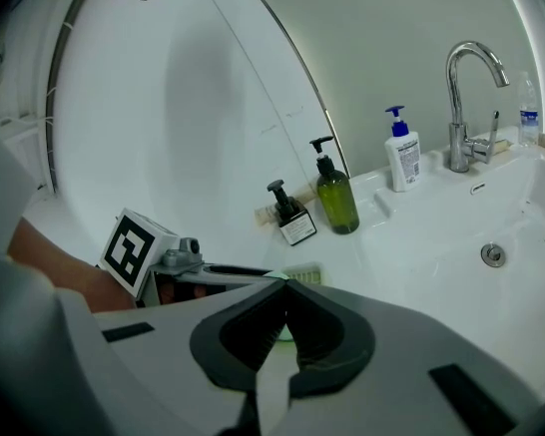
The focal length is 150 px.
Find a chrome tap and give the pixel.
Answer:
[458, 138]

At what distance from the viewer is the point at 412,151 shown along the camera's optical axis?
7.64 inches

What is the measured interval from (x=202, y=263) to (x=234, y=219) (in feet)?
0.972

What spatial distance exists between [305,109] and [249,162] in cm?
18.3

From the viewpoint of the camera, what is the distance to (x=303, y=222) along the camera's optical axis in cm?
30.1

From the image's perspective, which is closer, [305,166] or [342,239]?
[342,239]

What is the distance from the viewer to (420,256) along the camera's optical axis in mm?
164

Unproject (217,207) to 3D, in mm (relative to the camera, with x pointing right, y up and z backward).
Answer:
(-173, 33, -461)

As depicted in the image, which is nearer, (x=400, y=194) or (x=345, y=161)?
(x=400, y=194)

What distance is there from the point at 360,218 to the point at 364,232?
38 millimetres

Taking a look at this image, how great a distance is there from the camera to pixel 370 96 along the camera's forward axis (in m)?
0.238

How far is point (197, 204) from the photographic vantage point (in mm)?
474

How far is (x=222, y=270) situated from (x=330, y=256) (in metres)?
0.184

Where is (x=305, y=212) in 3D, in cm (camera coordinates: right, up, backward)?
(6.6, 1.2, -29.4)

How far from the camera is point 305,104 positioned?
0.873 feet

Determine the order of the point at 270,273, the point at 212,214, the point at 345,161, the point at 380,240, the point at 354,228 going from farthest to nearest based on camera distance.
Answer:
the point at 212,214 → the point at 345,161 → the point at 354,228 → the point at 380,240 → the point at 270,273

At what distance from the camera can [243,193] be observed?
414mm

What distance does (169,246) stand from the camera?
155 mm
